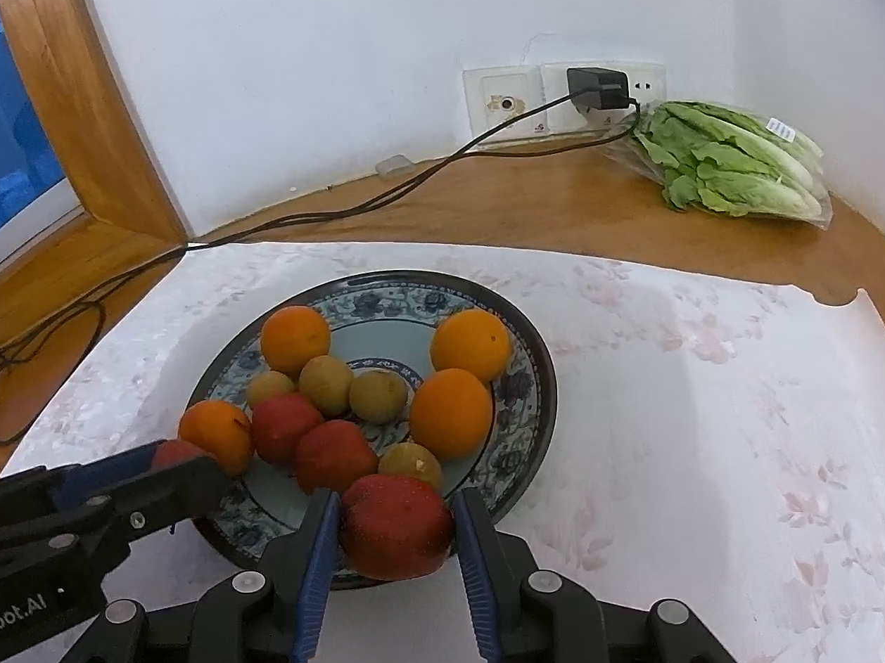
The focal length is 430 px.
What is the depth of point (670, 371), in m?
0.181
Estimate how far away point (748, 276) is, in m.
0.217
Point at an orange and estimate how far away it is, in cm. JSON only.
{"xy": [451, 407], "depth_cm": 15.7}
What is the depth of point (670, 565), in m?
0.127
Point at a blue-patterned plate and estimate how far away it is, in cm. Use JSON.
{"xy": [381, 318], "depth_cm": 23.8}
